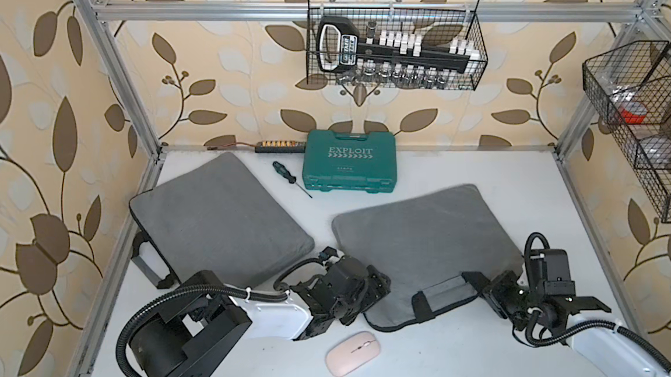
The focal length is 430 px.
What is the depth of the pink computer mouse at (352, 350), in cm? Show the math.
Physical span ≈ 12.2 cm
Edges: (325, 365), (379, 336)
Apparent span = √((379 − 325)² + (365 − 336)²) = 61 px
Distance from the camera = focal length × physical span / apparent span = 430 × 12.2 / 61 = 86.0 cm
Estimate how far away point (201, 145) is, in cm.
127.5
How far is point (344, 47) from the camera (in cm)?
86.2
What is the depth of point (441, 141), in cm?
125.3
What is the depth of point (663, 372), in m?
0.479
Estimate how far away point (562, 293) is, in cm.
69.2
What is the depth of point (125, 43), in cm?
102.2
